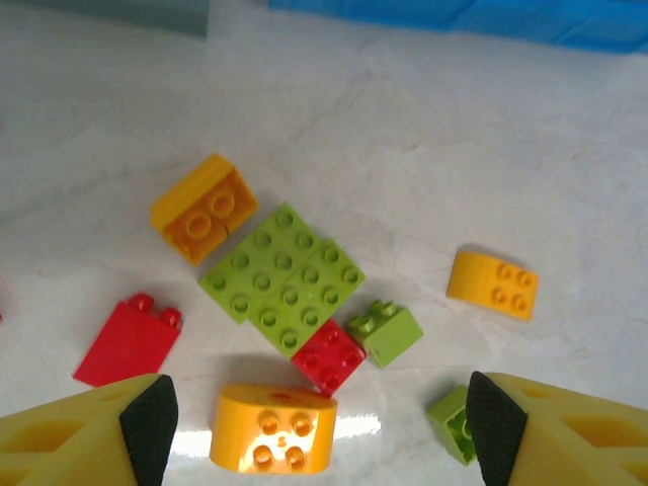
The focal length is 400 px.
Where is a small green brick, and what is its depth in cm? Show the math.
Position in the image: (388, 329)
Edges: (363, 347), (408, 310)
Apparent size = sqrt((408 - 363)^2 + (347 - 310)^2) = 58 px
Actual size: about 3.2 cm
Depth = focal length * actual size / apparent size = 400 * 3.2 / 58 = 22.1 cm
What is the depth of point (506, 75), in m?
0.286
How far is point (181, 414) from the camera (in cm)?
21.2
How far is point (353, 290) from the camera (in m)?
0.223
